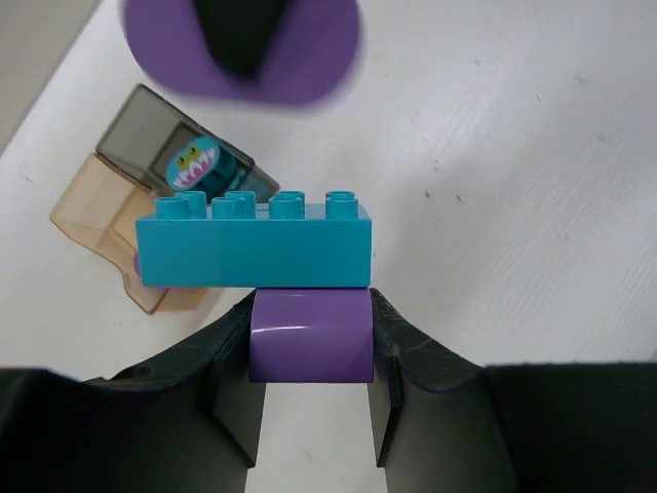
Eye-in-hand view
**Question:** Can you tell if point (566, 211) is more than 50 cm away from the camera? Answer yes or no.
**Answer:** No.

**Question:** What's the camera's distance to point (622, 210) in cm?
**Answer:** 31.0 cm.

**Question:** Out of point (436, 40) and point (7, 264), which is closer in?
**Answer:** Point (436, 40).

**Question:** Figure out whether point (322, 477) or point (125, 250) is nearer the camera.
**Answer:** Point (322, 477).

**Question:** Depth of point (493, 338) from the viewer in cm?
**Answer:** 32.1 cm.

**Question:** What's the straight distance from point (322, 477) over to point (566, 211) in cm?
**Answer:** 29.9 cm.

